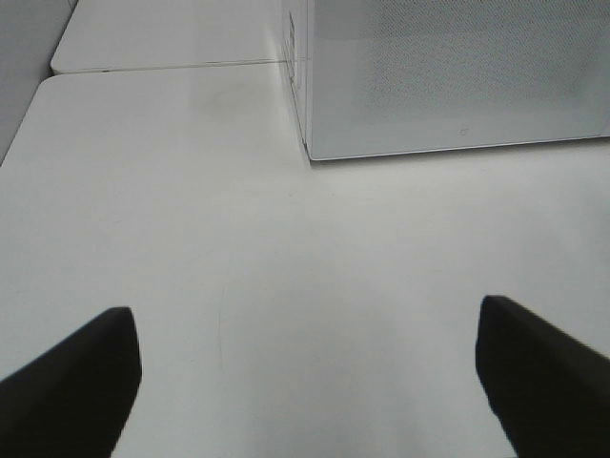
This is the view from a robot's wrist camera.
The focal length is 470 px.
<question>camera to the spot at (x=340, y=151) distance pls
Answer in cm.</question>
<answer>52.7 centimetres</answer>
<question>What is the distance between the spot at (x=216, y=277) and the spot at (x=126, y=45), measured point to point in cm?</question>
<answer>46.5 centimetres</answer>
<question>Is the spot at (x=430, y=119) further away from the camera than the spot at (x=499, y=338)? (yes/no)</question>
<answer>yes</answer>
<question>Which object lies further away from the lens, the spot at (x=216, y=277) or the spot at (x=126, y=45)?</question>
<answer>the spot at (x=126, y=45)</answer>
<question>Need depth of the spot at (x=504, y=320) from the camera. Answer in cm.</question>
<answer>10.6 centimetres</answer>
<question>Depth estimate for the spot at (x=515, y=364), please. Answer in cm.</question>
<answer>10.2 centimetres</answer>
